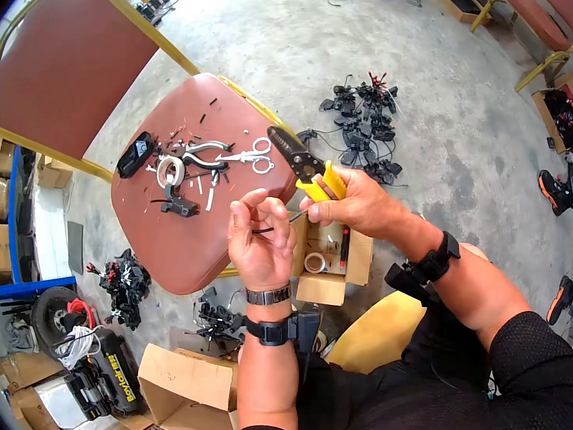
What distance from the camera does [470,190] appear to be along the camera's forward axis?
696mm

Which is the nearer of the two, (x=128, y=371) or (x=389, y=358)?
(x=389, y=358)

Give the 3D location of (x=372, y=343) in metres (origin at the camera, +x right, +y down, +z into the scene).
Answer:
(0.197, 0.301, 0.465)

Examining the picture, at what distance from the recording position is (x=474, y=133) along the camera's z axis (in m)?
0.689

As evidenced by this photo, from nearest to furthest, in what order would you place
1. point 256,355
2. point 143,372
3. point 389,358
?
point 256,355, point 389,358, point 143,372

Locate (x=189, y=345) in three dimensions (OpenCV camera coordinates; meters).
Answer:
(-0.453, 0.593, 0.897)

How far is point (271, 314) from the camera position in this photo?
28.8cm

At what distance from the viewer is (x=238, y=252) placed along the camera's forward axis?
268 millimetres

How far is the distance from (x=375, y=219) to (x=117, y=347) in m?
1.364

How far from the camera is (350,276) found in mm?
669

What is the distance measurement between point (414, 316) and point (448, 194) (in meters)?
0.498

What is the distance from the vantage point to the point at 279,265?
300 millimetres

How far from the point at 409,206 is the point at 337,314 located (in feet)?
1.498

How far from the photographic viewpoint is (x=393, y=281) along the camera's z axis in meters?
0.291

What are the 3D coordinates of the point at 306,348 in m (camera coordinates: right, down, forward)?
(0.026, 0.191, 0.300)

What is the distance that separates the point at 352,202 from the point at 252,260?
13.6 centimetres

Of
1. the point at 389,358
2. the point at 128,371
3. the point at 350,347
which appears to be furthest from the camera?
the point at 128,371

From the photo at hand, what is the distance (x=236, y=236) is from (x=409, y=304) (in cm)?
45.6

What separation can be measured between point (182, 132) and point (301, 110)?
0.542 metres

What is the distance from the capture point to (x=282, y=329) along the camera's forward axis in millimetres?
289

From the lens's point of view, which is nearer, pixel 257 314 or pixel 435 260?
pixel 435 260

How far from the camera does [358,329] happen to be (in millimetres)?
523

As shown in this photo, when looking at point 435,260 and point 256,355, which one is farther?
point 256,355
